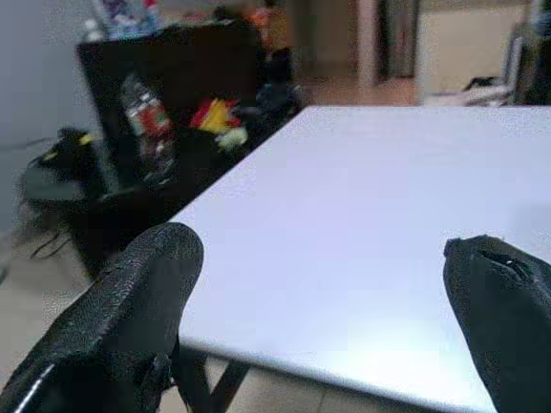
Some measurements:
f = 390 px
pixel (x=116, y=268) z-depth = 0.073 m
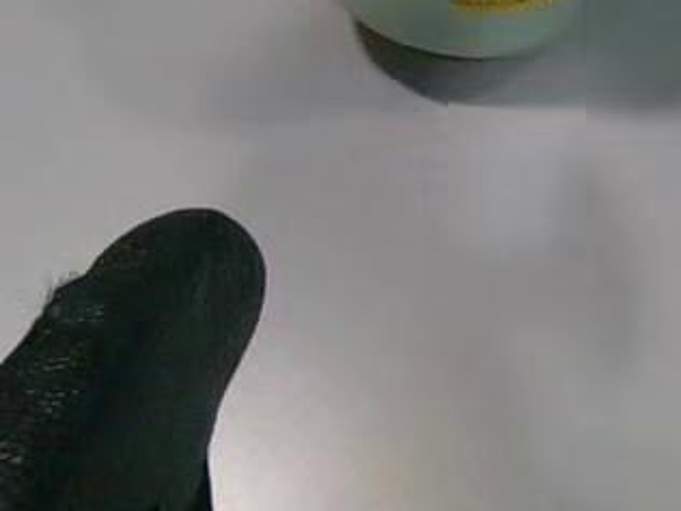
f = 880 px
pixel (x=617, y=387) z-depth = 0.187 m
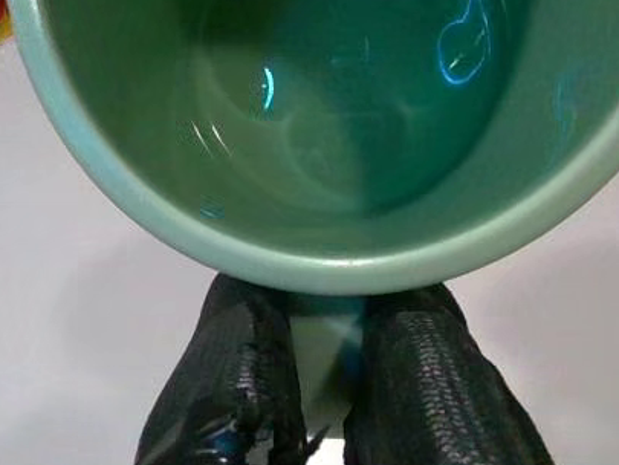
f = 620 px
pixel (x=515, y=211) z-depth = 0.069 m
